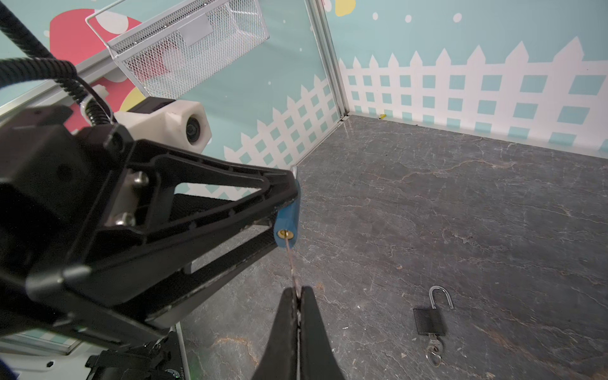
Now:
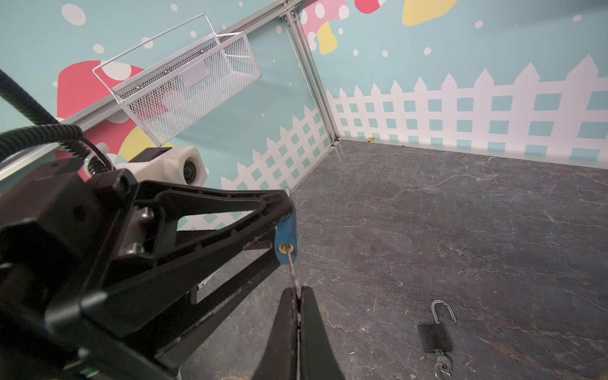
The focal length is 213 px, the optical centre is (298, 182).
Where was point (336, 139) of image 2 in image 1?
[346, 113]
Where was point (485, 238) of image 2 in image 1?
[493, 228]
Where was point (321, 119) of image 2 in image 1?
[332, 91]
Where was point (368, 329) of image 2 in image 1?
[363, 307]
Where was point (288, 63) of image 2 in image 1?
[299, 25]
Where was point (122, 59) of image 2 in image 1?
[118, 9]
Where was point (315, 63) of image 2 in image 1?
[329, 26]
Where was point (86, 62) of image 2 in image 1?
[79, 10]
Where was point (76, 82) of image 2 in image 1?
[69, 33]
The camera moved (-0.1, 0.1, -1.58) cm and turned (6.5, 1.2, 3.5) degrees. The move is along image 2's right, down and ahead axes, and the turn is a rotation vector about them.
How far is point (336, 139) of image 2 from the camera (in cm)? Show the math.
Same point in image 1: (346, 113)
Lens distortion: small
Corrected for the turn = (346, 113) rotated by (-6.5, -1.2, -3.5) degrees = (337, 137)
Disparity in y = 137 − 139 = -2 px, too small to triangulate
Estimated depth ≈ 83.2 cm
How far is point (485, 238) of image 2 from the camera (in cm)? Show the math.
Same point in image 1: (493, 228)
Lens distortion: small
Corrected for the turn = (493, 228) rotated by (-6.5, -1.2, -3.5) degrees = (493, 241)
Disparity in x = 493 − 485 = 8 px, too small to triangulate
Estimated depth ≈ 34.8 cm
